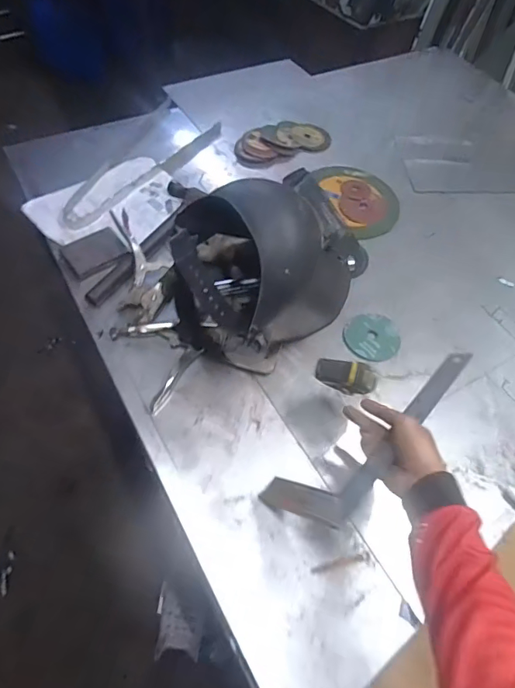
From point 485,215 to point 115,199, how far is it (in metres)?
0.725

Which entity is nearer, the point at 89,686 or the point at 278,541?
the point at 278,541

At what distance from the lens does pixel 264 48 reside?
1.955 m

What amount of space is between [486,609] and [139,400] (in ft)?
1.591

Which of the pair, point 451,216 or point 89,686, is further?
point 89,686

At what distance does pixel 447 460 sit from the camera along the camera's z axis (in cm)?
67.0

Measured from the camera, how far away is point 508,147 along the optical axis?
109.2 cm

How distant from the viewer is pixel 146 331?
2.424 feet

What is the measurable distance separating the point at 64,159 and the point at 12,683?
4.077 ft

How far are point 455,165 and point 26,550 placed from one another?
4.775 feet

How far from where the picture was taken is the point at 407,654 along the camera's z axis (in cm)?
52.7

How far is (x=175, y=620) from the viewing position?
3.755 ft

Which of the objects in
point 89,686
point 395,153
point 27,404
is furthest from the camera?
point 27,404

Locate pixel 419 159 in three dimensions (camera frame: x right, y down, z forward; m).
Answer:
(0.354, -0.403, 1.031)

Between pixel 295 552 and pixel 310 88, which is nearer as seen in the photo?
pixel 295 552

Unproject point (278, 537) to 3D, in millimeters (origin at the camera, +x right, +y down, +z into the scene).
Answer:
(27, 245, 596)

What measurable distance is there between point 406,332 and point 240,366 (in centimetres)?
29.8

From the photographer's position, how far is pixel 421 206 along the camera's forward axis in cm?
95.9

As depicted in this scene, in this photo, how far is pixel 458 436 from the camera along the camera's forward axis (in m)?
0.691

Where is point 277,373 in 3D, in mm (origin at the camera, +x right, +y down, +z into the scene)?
(30, 46, 726)

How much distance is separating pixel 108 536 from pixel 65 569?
13.5cm

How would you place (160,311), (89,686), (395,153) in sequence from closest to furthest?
(160,311) < (395,153) < (89,686)

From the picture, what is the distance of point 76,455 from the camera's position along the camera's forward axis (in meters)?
1.389
